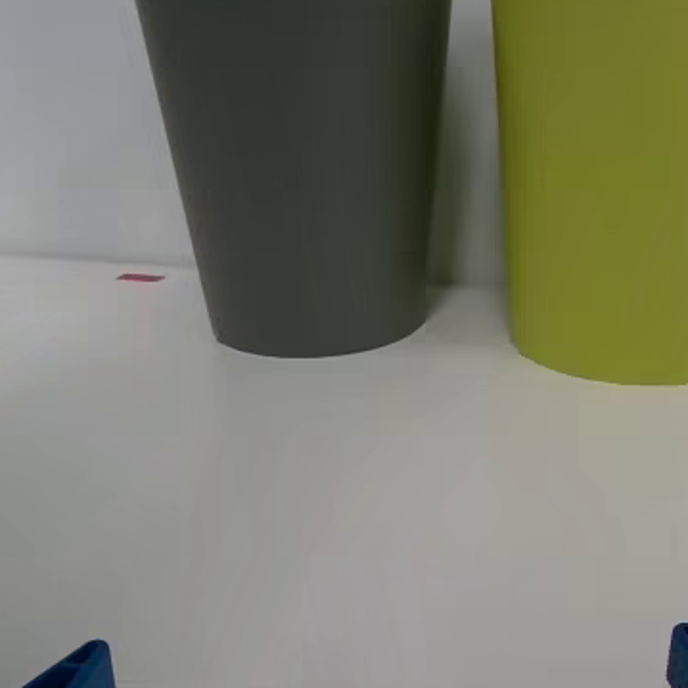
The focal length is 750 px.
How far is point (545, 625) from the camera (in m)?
0.266
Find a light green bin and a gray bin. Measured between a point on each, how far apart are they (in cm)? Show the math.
Light green bin: pixel (652, 146), depth: about 37.9 cm
Gray bin: pixel (299, 146), depth: about 43.1 cm
Difference in the image plane: about 18.6 cm
Depth difference = 43.1 - 37.9 = 5.2 cm
Distance = sqrt(difference in the image plane^2 + depth difference^2) = sqrt(18.6^2 + 5.2^2) = 19.3 cm
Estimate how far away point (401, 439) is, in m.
0.394
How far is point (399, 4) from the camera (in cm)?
40.7
